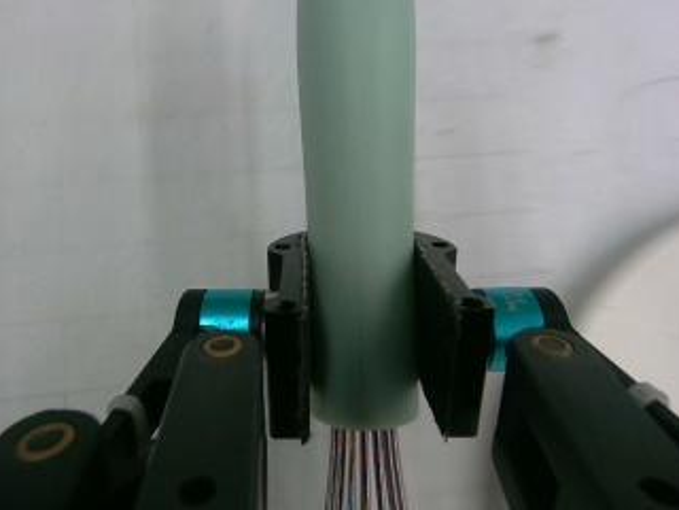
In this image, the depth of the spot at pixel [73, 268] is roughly 0.127 meters.
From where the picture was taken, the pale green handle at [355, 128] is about 0.088 meters away.
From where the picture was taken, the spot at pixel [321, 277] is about 0.094 meters away.
